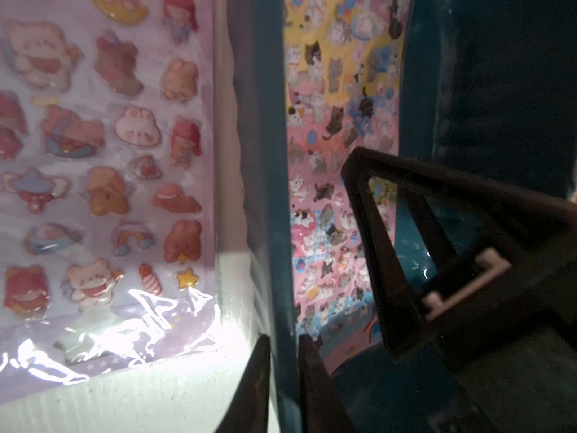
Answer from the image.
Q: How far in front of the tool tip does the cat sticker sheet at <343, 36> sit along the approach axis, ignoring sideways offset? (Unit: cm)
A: ~8.3 cm
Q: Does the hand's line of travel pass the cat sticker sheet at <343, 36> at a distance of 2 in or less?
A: no
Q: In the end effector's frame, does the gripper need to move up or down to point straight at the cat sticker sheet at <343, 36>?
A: up
